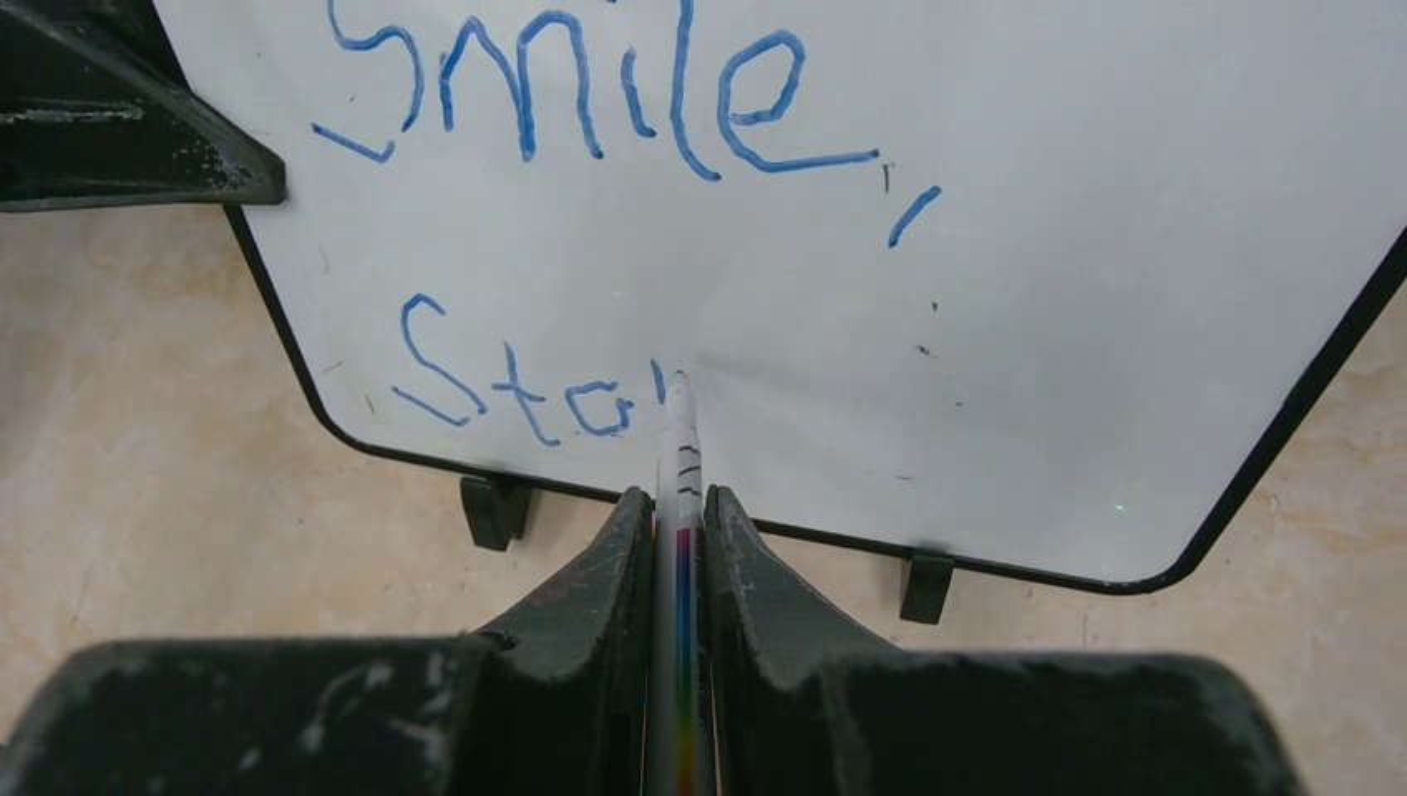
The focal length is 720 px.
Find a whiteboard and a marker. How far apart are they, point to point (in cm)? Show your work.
Whiteboard: at (989, 232), depth ≈ 17.1 cm
Marker: at (681, 703), depth ≈ 8.1 cm
Offset across the image ≈ 10.3 cm
Depth offset = 17.1 - 8.1 = 9.0 cm
Total distance = √(offset across the image² + depth offset²) = √(10.3² + 9.0²) = 13.7 cm
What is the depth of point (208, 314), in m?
0.323
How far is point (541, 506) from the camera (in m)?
0.287
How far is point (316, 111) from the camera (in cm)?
19.3
